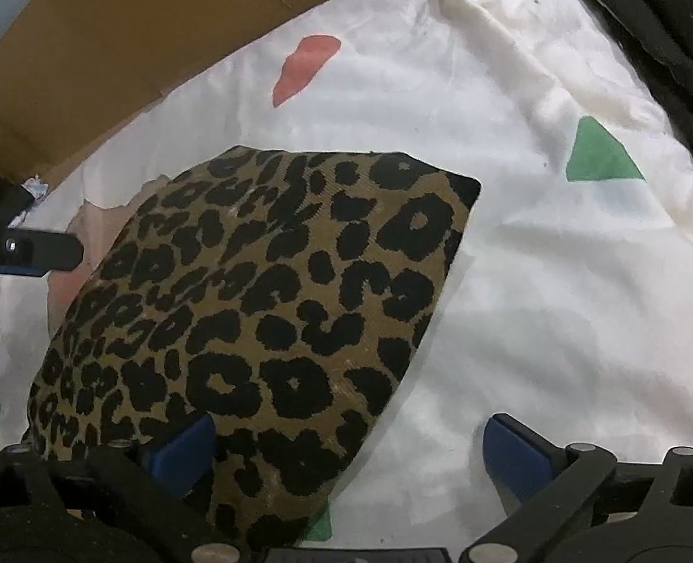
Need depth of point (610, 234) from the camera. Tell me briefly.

Point (610, 234) appears at a camera distance of 15.0 centimetres.

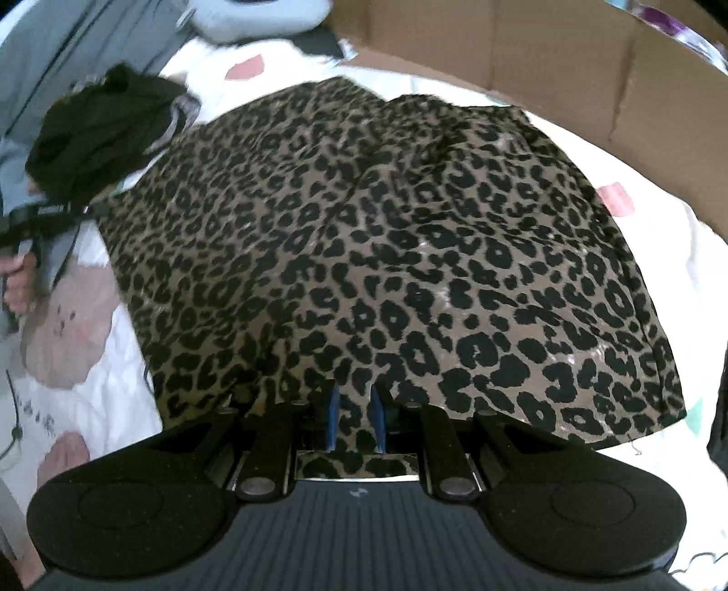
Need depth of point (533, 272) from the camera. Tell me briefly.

Point (533, 272) appears at a camera distance of 24.7 centimetres.

